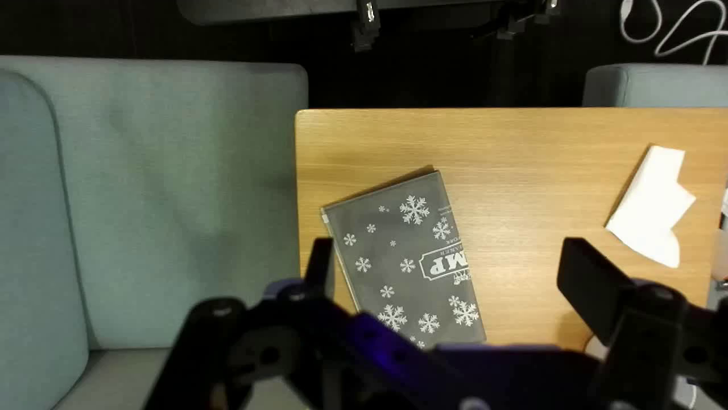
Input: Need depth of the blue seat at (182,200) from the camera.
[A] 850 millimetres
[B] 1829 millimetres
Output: [A] 850 millimetres
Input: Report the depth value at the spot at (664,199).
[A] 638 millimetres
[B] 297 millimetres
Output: [A] 638 millimetres
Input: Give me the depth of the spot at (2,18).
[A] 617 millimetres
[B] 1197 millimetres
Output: [B] 1197 millimetres
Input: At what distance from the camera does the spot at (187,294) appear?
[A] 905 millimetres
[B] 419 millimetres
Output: [A] 905 millimetres
